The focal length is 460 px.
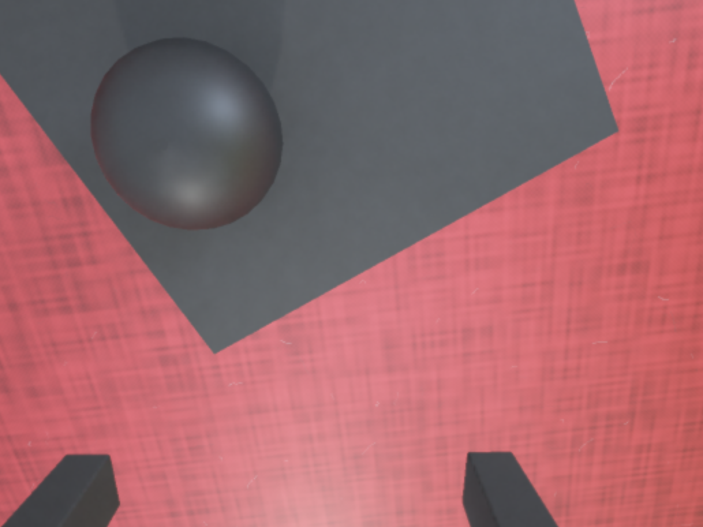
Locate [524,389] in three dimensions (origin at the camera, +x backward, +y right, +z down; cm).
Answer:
(-28.0, 10.6, 7.8)

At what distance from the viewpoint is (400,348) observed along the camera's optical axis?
0.876 ft

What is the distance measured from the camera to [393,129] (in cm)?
23.0

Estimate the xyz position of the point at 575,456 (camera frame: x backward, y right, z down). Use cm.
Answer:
(-29.8, 14.5, 12.6)

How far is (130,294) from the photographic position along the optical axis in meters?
0.247

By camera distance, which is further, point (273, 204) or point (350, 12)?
point (273, 204)

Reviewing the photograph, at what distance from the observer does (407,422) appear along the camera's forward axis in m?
0.283

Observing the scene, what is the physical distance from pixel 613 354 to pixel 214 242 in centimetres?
24.0

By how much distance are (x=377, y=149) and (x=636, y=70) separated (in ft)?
0.423

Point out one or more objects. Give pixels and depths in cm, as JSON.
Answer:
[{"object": "ball", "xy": [186, 134], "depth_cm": 15.4}]

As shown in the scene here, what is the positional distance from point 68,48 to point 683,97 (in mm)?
294

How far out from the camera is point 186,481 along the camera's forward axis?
28.7cm

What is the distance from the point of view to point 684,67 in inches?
9.07

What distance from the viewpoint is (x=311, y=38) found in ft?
0.707

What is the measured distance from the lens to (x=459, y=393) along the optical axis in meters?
0.279

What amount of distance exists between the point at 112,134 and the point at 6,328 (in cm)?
16.6
